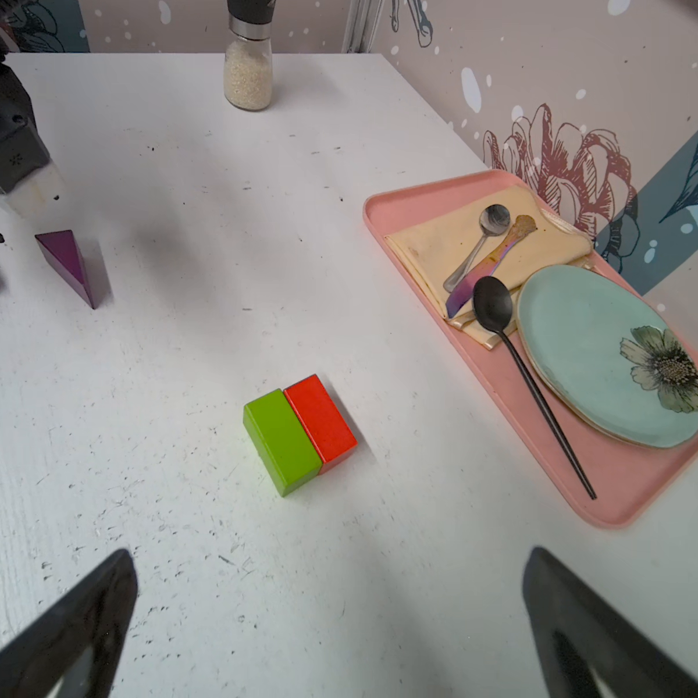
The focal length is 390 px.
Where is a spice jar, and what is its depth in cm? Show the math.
Pixel: (247, 78)
Edge pixels: (225, 54), (271, 55)
Size in the image = √((271 − 225)² + (55 − 54)²) = 46 px
Physical size ≈ 5.5 cm
Distance = focal length × physical size ÷ size in the image = 390 × 5.5 ÷ 46 = 46.6 cm
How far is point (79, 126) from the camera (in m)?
0.433
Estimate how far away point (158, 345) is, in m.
0.317
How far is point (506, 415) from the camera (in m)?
0.348
